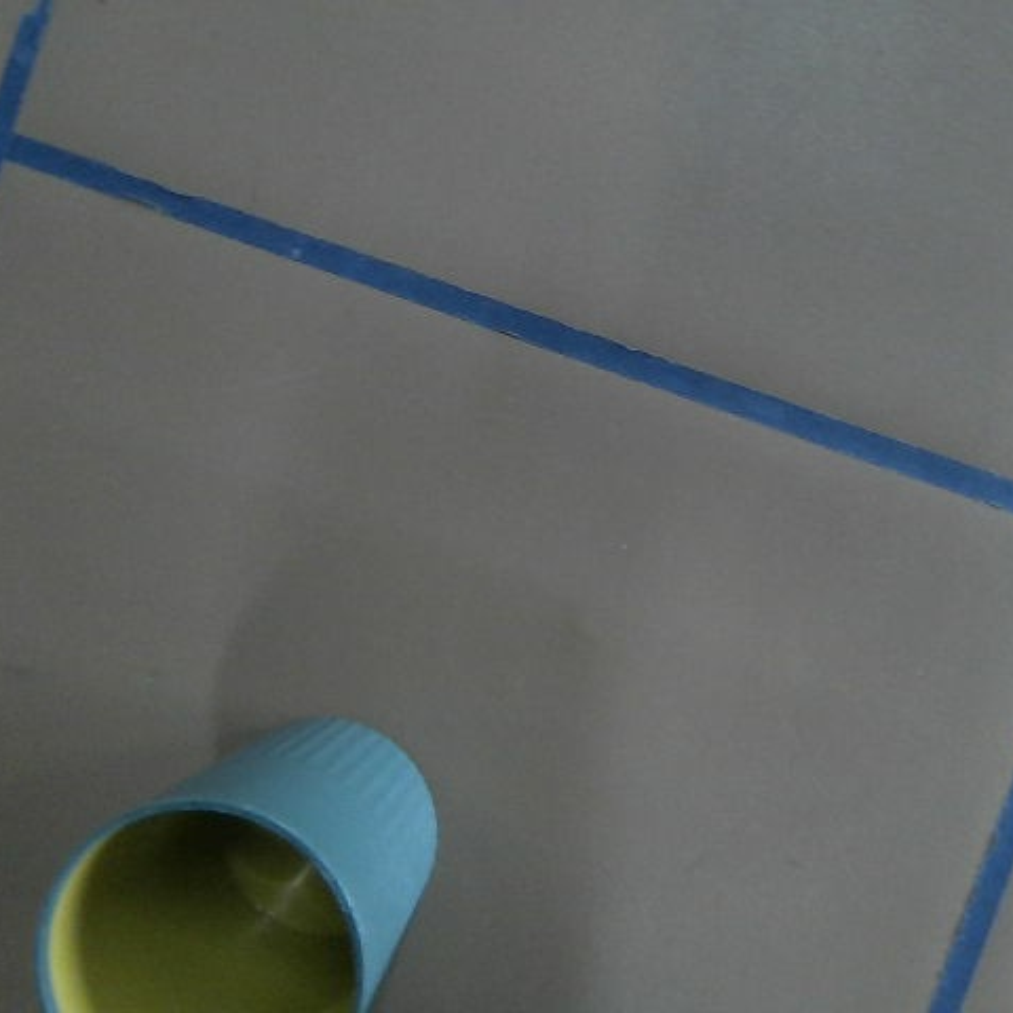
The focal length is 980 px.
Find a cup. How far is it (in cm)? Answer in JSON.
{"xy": [258, 891], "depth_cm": 31.9}
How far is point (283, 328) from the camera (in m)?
0.328
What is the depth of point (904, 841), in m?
0.319
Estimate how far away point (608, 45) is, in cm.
32.0
